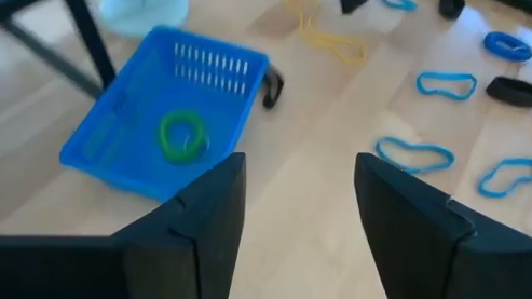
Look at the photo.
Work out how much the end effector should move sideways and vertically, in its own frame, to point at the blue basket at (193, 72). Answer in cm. left by 8.5 centimeters, down by 3.1 centimeters
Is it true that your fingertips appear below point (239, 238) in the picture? no
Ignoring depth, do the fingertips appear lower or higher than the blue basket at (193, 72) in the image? lower
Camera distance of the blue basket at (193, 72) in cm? 35.1 centimeters
